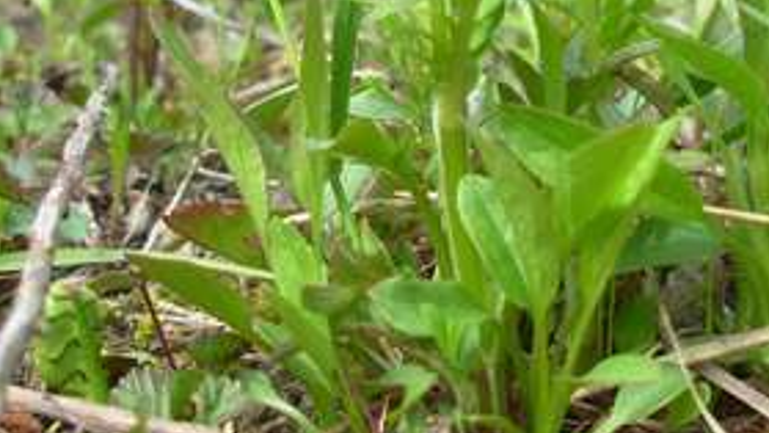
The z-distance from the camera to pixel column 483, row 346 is 37.1 centimeters.
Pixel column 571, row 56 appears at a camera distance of 41.0 centimeters.
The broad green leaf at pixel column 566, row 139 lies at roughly 36.9 centimeters from the camera.
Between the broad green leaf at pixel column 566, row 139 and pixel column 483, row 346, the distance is 4.7 centimeters.
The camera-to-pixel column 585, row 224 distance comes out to 35.8 centimeters.
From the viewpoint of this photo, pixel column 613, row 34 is 40.2 centimeters away.
